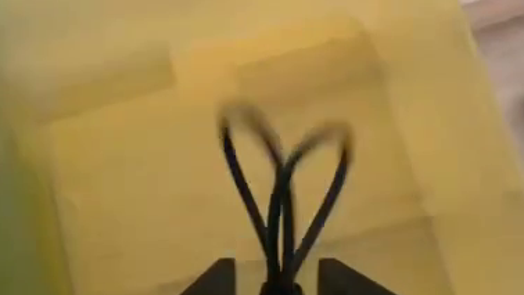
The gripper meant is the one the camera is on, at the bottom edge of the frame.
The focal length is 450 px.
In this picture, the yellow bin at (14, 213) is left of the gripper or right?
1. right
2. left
2
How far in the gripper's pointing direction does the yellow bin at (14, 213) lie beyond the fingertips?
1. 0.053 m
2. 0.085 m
2
